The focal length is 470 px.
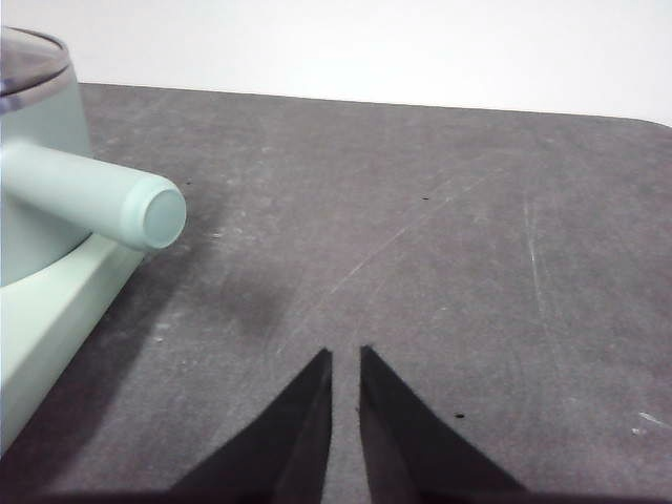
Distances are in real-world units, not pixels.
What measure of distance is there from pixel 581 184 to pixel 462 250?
0.646 ft

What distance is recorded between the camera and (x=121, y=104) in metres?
0.613

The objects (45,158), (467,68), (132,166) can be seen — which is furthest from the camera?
(467,68)

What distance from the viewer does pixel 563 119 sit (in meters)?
0.662

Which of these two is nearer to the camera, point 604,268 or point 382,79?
point 604,268

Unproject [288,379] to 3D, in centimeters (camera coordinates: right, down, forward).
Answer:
(-3.1, 7.2, 26.3)

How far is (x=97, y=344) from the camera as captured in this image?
0.275m

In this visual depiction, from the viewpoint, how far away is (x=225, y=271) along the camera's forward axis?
33.8 cm

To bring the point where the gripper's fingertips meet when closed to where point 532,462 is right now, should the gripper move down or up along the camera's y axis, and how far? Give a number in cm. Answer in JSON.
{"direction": "down", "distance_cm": 7.2}

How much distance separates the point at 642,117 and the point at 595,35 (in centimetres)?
14.0

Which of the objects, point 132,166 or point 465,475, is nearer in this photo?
point 465,475

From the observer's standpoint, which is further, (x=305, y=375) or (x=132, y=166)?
(x=132, y=166)

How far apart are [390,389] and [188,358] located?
20.3 centimetres

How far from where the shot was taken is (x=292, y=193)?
1.446 ft

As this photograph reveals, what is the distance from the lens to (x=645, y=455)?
0.768ft

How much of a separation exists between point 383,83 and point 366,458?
2.038 ft

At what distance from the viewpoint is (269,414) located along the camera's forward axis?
0.088 meters

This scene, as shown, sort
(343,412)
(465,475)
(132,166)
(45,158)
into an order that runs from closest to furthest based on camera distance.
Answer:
(465,475), (45,158), (343,412), (132,166)

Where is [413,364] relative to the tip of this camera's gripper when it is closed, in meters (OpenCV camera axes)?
(0.039, 0.037, 0.152)

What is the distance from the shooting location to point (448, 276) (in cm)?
34.7

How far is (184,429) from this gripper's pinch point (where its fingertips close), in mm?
148

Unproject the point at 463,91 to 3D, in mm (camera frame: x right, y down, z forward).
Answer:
(165, -221, 660)

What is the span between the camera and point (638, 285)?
0.350m

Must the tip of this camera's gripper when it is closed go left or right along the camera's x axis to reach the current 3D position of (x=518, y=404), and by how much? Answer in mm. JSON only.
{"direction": "right", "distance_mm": 92}

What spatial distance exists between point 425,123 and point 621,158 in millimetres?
233

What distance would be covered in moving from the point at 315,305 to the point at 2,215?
0.176m

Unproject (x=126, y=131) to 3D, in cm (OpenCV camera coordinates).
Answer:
(-24.7, -13.5, 54.0)
